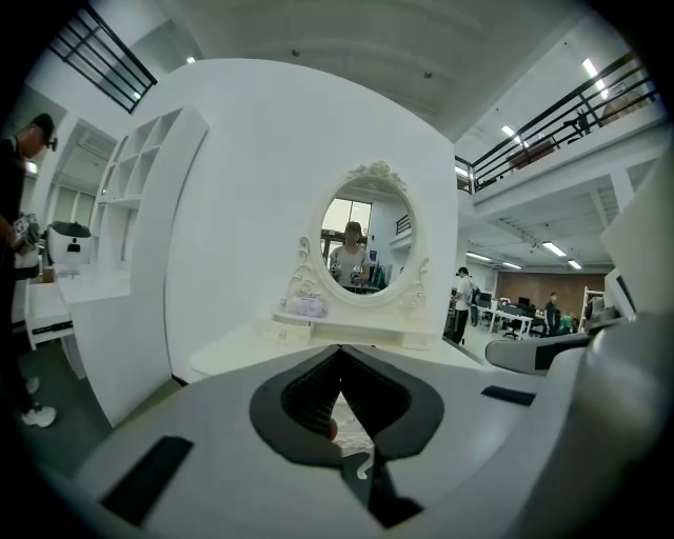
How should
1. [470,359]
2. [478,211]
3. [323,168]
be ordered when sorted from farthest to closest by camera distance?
[478,211] → [323,168] → [470,359]

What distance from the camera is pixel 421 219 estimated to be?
71.4 centimetres

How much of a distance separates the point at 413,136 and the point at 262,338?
1289 mm

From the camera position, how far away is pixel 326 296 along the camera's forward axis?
0.709m

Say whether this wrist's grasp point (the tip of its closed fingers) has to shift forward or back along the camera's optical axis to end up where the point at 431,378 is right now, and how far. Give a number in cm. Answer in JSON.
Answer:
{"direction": "back", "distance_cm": 5.0}

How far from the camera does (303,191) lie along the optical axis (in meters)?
0.705

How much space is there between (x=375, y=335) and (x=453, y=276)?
54.6 centimetres

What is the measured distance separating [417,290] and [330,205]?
1.893ft

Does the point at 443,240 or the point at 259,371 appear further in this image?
the point at 443,240

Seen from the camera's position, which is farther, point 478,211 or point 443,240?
point 478,211

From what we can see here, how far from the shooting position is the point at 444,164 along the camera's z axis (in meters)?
0.763

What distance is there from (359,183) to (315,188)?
0.215 metres

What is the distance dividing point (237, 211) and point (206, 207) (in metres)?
0.223

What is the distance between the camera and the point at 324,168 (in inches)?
27.74

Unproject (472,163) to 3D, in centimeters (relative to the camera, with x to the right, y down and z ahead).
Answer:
(282.5, -222.4, 239.5)

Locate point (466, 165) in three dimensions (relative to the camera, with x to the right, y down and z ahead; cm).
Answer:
(269.2, -218.0, 247.1)

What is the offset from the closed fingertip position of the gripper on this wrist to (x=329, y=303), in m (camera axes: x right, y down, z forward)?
(-0.049, 0.105, 0.600)

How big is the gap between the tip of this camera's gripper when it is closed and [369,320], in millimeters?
602

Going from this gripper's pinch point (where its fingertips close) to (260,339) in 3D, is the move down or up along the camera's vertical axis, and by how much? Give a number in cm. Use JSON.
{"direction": "down", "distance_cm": 19.8}

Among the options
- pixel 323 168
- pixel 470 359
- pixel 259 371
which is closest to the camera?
pixel 259 371

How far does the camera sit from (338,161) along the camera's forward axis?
0.706 meters

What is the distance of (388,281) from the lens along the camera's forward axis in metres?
0.745

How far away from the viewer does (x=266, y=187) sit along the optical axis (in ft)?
2.322

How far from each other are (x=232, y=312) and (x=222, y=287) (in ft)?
0.439

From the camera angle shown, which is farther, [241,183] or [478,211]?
[478,211]

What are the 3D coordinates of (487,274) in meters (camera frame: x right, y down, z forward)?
(4.966, 0.178, 4.182)

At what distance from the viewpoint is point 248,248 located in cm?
71.2
